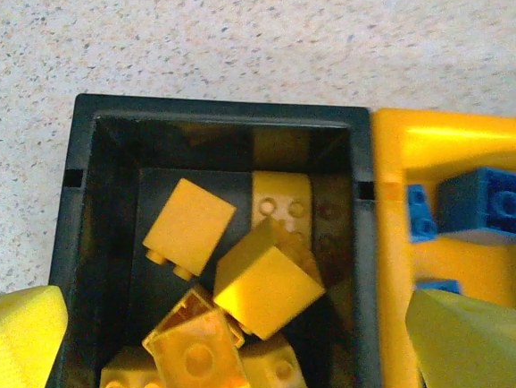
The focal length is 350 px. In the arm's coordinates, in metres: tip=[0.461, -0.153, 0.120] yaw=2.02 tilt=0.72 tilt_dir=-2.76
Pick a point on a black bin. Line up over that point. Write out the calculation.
Black bin: at (79, 232)
Where the gripper would land: (227, 291)
Offset right in the picture ~ -0.056 m
Offset up in the picture ~ 0.022 m
Picture right, in the arm's axes = (cos(yaw), sin(yaw)) = (cos(2.02), sin(2.02)) = (-0.434, 0.901)
Picture up, in the arm's axes = (-sin(yaw), cos(yaw)) = (-0.901, -0.434)
Move = offset right * picture right + offset up * picture up = -0.056 * (-0.434, 0.901) + 0.022 * (-0.901, -0.434) = (0.004, -0.060) m
New position = tip + move = (0.461, -0.153) + (0.004, -0.060) = (0.465, -0.213) m
Length of the move = sqrt(0.004**2 + (-0.060)**2) = 0.060 m
Lined up before moving (within 0.02 m)? 0.060 >= 0.02, so no
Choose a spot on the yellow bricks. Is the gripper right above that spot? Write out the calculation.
Yellow bricks: at (266, 282)
Where the gripper would land: (227, 291)
Offset right in the picture ~ 0.016 m
Offset up in the picture ~ 0.004 m
Picture right, in the arm's axes = (cos(yaw), sin(yaw)) = (cos(2.02), sin(2.02)) = (-0.434, 0.901)
Picture up, in the arm's axes = (-sin(yaw), cos(yaw)) = (-0.901, -0.434)
Move = offset right * picture right + offset up * picture up = 0.016 * (-0.434, 0.901) + 0.004 * (-0.901, -0.434) = (-0.011, 0.013) m
New position = tip + move = (0.461, -0.153) + (-0.011, 0.013) = (0.450, -0.140) m
Length of the move = sqrt((-0.011)**2 + 0.013**2) = 0.017 m
Lined up (within 0.02 m)? 0.017 < 0.02, so yes
